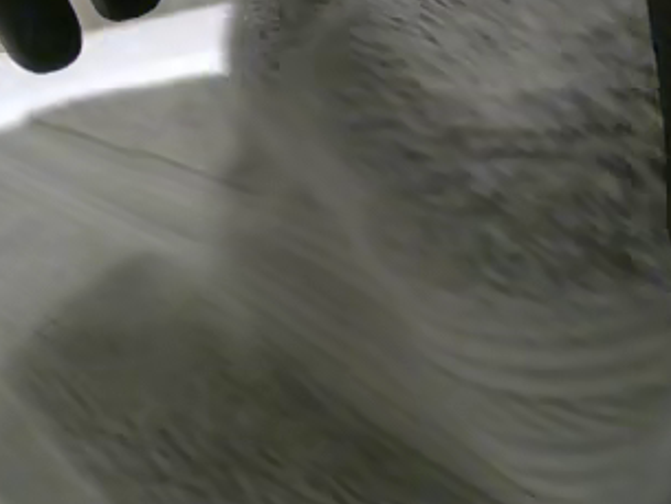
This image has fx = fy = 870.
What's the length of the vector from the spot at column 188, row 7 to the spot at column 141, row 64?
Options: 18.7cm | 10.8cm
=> 18.7cm
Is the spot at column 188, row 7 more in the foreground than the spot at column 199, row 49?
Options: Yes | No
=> No
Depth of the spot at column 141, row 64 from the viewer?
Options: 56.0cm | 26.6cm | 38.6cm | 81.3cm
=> 56.0cm
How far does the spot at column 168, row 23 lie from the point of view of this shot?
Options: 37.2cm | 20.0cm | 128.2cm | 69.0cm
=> 69.0cm
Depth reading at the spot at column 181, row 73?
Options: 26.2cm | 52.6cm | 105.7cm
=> 52.6cm
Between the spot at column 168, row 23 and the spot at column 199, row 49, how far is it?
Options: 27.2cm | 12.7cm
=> 12.7cm
